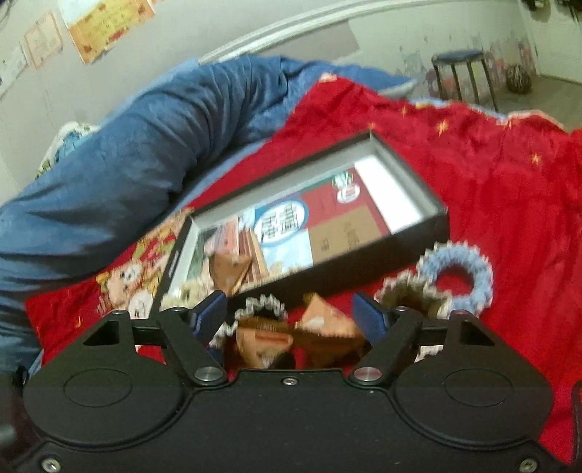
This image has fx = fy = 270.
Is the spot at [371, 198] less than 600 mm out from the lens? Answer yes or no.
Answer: yes
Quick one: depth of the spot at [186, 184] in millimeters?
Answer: It's about 728 mm away.
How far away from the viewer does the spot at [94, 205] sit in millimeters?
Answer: Its depth is about 494 mm.
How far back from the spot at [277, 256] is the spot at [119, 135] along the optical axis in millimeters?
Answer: Estimated 198 mm.
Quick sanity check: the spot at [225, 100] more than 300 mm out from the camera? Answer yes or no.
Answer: yes
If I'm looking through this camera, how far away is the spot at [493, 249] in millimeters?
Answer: I'd estimate 184 mm.
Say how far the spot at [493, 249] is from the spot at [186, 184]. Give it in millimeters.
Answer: I get 732 mm.
